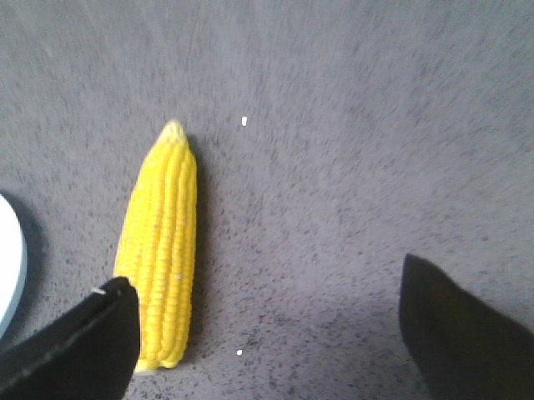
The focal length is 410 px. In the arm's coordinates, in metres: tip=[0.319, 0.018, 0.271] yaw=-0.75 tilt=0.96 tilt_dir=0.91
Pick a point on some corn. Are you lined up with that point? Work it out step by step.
Corn: at (160, 242)
Going straight down, the gripper lands at: (310, 391)
Error right in the picture ~ -0.084 m
Error up in the picture ~ 0.079 m
Picture right, in the arm's axes = (cos(yaw), sin(yaw)) = (cos(-0.75), sin(-0.75)) = (0.732, -0.682)
Picture up, in the arm's axes = (-sin(yaw), cos(yaw)) = (0.682, 0.732)
Move = error right * picture right + error up * picture up = -0.084 * (0.732, -0.682) + 0.079 * (0.682, 0.732) = (-0.008, 0.115) m
Goal = tip + move = (0.319, 0.018) + (-0.008, 0.115) = (0.311, 0.133) m
Distance to move = sqrt((-0.008)**2 + 0.115**2) = 0.115 m
Lined up (within 0.02 m)? 0.115 >= 0.02, so no
